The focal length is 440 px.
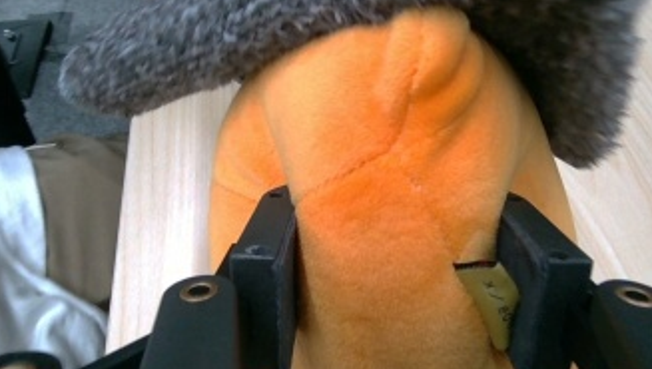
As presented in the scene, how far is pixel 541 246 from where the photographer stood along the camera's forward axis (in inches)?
2.86

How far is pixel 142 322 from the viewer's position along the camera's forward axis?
0.596 feet

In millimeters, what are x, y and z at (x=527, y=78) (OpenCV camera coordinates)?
(44, -23, 92)

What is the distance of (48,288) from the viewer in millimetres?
264

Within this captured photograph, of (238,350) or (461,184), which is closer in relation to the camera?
(238,350)

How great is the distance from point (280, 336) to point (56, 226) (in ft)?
0.867

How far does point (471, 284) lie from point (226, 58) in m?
0.067

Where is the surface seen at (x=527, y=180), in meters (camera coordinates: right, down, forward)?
(0.046, -0.001, 0.097)

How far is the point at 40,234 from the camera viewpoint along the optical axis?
10.88 inches

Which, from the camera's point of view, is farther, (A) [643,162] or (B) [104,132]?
(B) [104,132]

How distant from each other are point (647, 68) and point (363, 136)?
291 mm

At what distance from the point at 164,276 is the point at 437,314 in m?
0.147

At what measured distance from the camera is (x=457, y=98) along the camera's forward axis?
77 mm

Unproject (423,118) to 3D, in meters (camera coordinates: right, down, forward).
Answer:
(0.018, -0.012, 0.078)

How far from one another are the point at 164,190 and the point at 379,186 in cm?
16.4

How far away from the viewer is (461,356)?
0.263 ft

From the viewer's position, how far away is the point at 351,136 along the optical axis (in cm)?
7.8

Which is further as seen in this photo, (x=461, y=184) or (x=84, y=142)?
(x=84, y=142)

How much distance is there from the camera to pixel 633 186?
222 mm

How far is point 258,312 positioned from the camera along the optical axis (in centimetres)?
7.3

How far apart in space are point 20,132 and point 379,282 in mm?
508

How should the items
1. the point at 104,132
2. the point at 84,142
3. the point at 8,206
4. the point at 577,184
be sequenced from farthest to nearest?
1. the point at 104,132
2. the point at 84,142
3. the point at 8,206
4. the point at 577,184

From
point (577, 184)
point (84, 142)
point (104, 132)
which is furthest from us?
point (104, 132)
